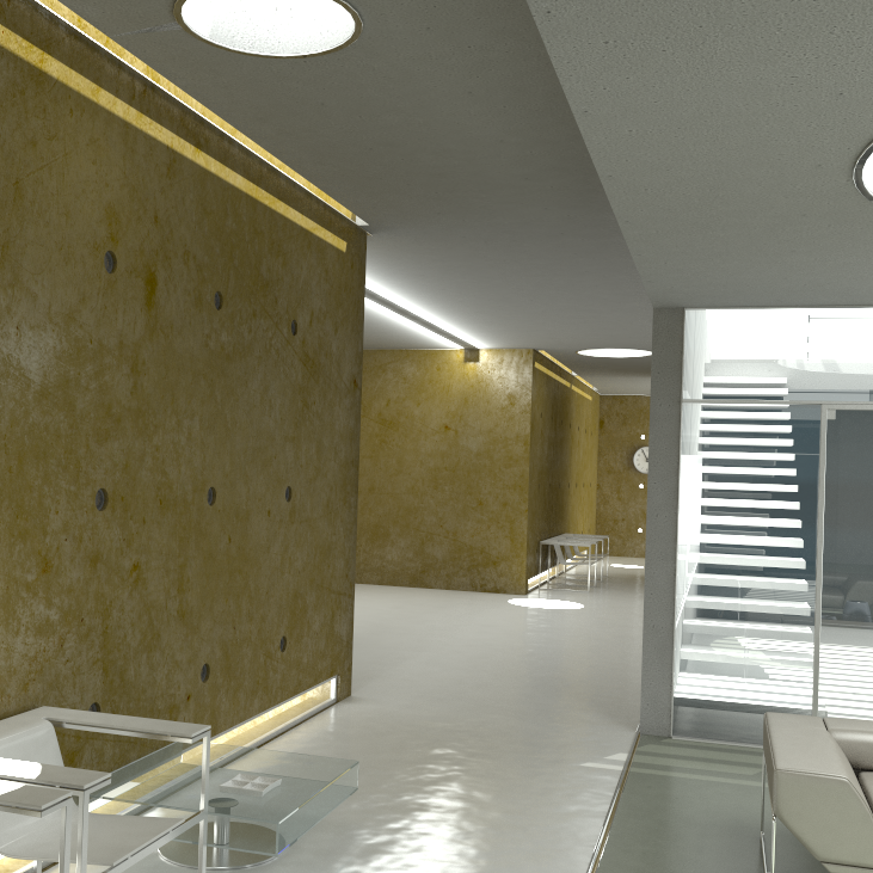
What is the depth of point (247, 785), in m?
4.290
